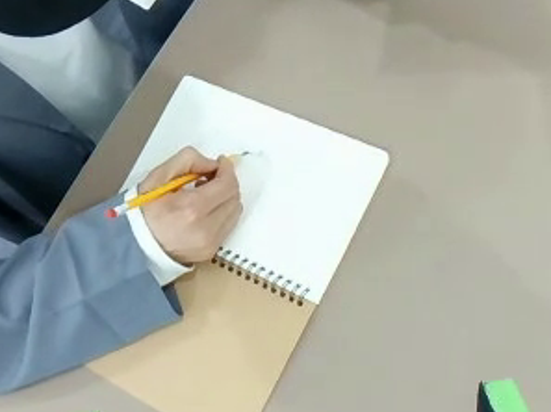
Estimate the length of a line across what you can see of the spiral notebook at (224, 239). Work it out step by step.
True span ≈ 28.1 cm
Edges: (146, 402), (286, 113)
Span in the image = √((286 - 146)² + (402 - 113)²) = 321 px
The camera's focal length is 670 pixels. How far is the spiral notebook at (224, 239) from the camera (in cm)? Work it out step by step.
Depth = focal length × true span / span in the image = 670 × 28.1 / 321 = 58.7 cm
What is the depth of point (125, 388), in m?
0.562
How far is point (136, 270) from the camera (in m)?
0.522
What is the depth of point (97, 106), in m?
0.684
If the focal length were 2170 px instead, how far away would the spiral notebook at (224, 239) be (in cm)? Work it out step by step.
Depth = focal length × true span / span in the image = 2170 × 28.1 / 321 = 190.0 cm
